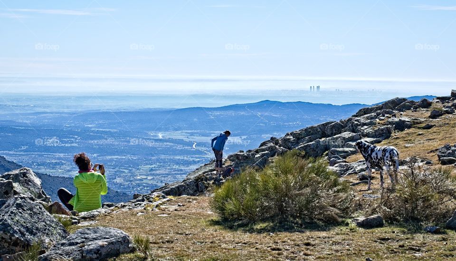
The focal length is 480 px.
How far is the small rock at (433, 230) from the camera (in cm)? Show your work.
Opposite edges: (424, 228), (441, 230)
True size ≈ 40.0 cm
Size in pixels = √((441 - 424)² + (230 - 228)²) = 17 px
Depth = focal length × true size / size in pixels = 480 × 40.0 / 17 = 1129.4 cm
